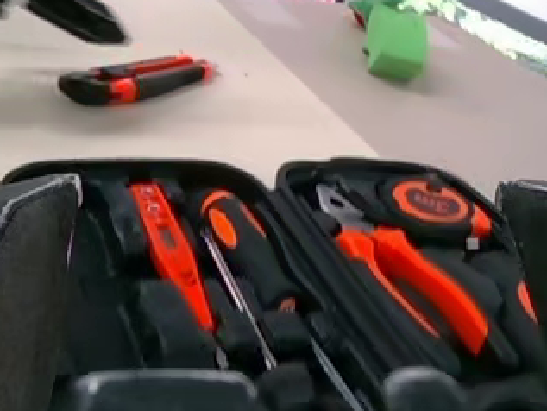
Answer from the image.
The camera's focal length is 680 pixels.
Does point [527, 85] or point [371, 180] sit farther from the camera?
Point [527, 85].

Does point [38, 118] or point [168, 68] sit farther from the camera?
Point [168, 68].

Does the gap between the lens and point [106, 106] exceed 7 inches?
Yes.

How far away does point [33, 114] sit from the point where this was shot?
About 16.9 inches.

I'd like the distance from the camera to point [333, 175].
About 16.6 inches.

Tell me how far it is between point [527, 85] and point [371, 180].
About 20.2 inches.

